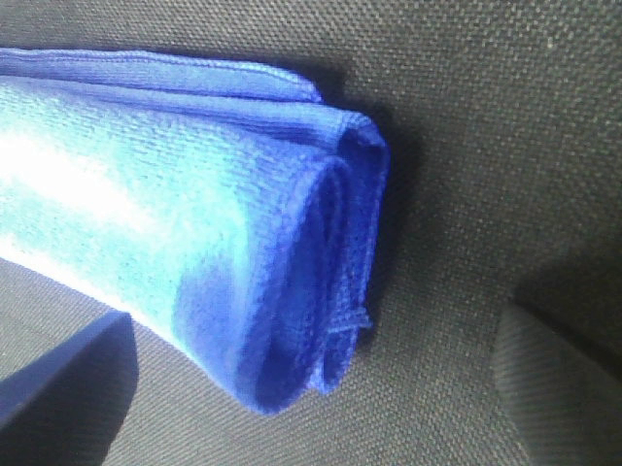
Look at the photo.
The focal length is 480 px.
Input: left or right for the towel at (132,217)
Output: Left.
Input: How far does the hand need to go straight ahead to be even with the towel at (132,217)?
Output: Approx. 0.5 in.
